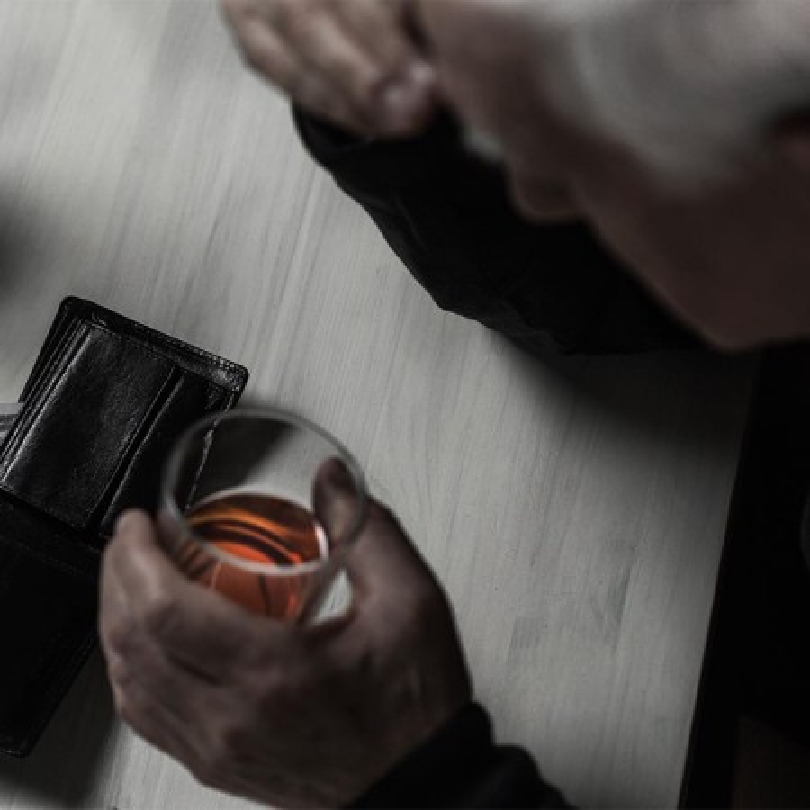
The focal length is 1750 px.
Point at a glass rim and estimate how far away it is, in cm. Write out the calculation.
Location: (263, 416)
Endpoints: (168, 458), (364, 521)
Apparent size = √((364 − 168)² + (521 − 458)²) = 206 px
Real size ≈ 8.2 cm
Depth = focal length × real size ÷ apparent size = 1750 × 8.2 ÷ 206 = 69.7 cm
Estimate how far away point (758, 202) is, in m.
0.61
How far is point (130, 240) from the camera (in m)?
0.91
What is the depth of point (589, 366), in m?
0.87
